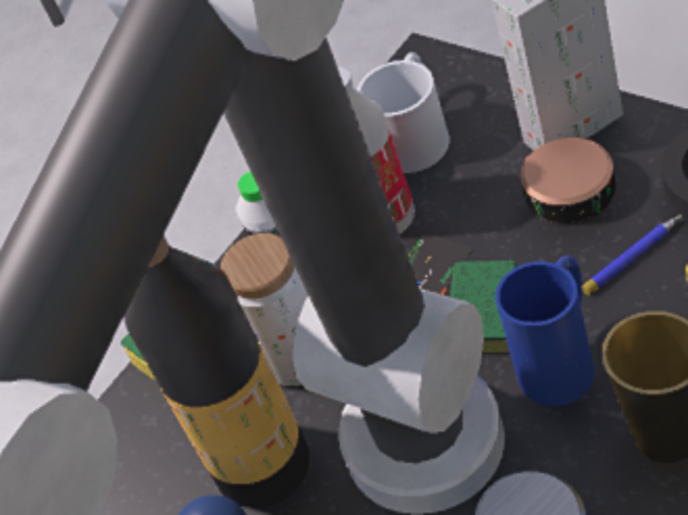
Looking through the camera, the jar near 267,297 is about 122.6 centimetres away.
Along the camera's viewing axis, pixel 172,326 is 107.0 centimetres out.
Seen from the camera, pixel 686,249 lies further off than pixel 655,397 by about 21.8 centimetres.
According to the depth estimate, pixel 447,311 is 109.3 centimetres from the camera.
